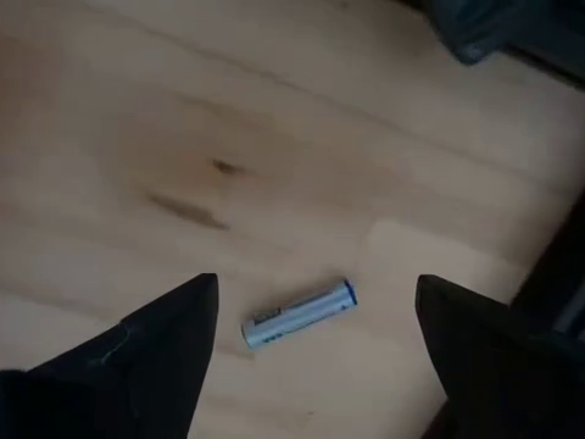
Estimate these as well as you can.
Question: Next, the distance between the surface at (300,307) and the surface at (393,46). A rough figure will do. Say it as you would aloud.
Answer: nine centimetres

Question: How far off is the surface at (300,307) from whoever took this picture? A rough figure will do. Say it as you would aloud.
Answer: fifteen centimetres

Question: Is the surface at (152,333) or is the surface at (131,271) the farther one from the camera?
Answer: the surface at (131,271)

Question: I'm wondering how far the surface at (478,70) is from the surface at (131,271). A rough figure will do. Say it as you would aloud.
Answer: thirteen centimetres

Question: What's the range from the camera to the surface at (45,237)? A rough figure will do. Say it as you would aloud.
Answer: thirteen centimetres

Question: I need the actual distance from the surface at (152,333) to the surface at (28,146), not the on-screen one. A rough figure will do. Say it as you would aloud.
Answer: nine centimetres

